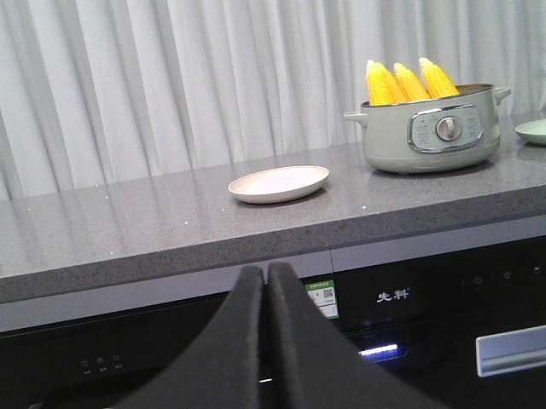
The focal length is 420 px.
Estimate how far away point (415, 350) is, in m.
0.70
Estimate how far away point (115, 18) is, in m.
1.17
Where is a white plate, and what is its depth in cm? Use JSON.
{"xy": [283, 182], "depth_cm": 86.2}
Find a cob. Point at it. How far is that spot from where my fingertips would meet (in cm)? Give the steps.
Where the fingertips would meet: at (264, 292), depth ≈ 12.0 cm
Cob: at (440, 85), depth ≈ 86.8 cm
Ahead = object depth − fingertip depth = 86.8 − 12.0 = 74.8 cm
Right of the fingertips ≈ 36.2 cm
Down from the fingertips ≈ -23.9 cm
Straight-line distance = √(ahead² + right² + down²) = √(74.8² + 36.2² + (-23.9)²) = 86.5 cm
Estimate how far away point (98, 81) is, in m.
1.18
